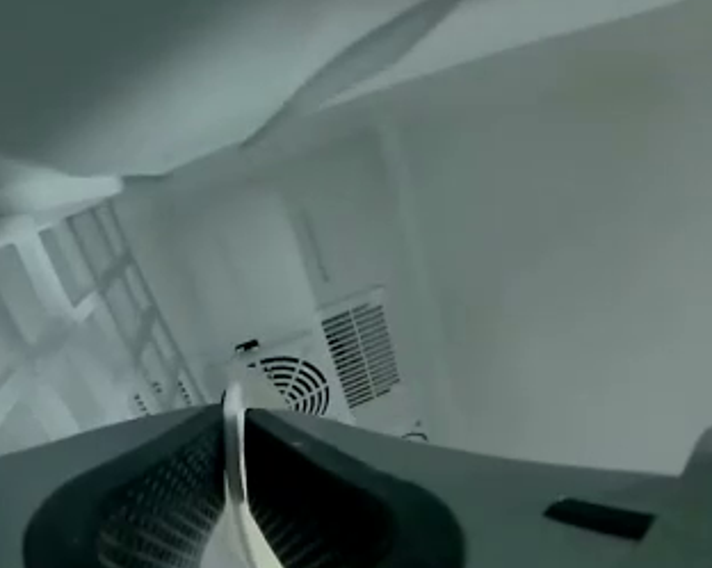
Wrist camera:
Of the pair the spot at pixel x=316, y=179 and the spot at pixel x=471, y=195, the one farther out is the spot at pixel x=471, y=195.
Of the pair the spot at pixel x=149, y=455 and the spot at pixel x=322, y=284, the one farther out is the spot at pixel x=322, y=284.
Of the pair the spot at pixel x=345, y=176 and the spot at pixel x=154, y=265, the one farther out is the spot at pixel x=345, y=176.
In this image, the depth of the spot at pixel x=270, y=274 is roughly 209 mm.
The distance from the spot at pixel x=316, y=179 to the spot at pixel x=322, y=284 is 68 mm.
